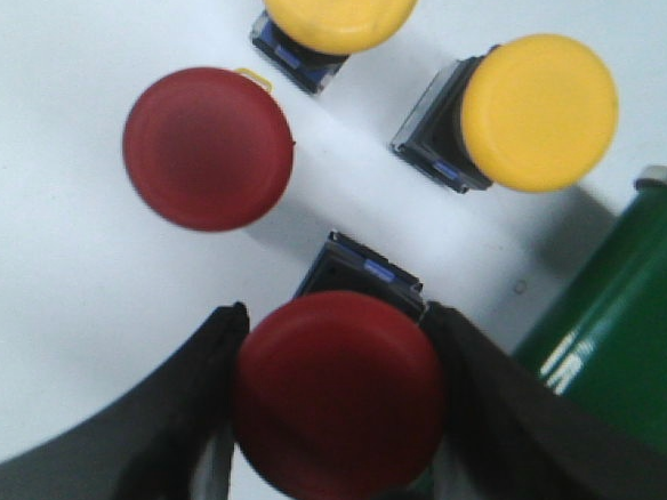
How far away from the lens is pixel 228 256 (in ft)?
0.680

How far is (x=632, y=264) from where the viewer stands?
0.500ft

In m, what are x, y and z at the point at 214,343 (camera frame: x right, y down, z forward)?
(-0.022, 0.017, 0.106)

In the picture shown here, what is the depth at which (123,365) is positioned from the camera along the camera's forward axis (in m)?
0.209

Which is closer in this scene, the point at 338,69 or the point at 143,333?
the point at 338,69

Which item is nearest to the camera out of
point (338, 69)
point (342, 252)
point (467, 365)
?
point (467, 365)

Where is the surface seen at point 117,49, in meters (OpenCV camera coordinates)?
(-0.075, -0.069, 0.191)

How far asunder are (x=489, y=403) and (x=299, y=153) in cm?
13.5

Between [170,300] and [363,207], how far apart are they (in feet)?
0.260

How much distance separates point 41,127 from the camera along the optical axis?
19.2cm

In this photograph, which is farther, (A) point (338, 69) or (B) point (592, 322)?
(A) point (338, 69)

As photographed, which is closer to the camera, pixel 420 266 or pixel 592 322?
pixel 592 322

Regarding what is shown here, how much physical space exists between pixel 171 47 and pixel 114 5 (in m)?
0.023

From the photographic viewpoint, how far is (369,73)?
0.664 feet

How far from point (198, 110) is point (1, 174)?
0.108 meters

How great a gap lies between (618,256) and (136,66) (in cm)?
16.5

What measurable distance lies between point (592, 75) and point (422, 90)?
0.079 metres

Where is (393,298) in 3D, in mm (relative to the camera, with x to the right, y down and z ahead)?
(15, 12, 143)

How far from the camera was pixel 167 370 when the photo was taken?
9.4 centimetres

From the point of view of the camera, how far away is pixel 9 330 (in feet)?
0.664

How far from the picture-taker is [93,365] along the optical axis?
0.208 meters

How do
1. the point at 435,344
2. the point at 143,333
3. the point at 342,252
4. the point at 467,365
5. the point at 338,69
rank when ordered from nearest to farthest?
the point at 467,365 < the point at 435,344 < the point at 342,252 < the point at 338,69 < the point at 143,333

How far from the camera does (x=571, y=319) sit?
15.6cm
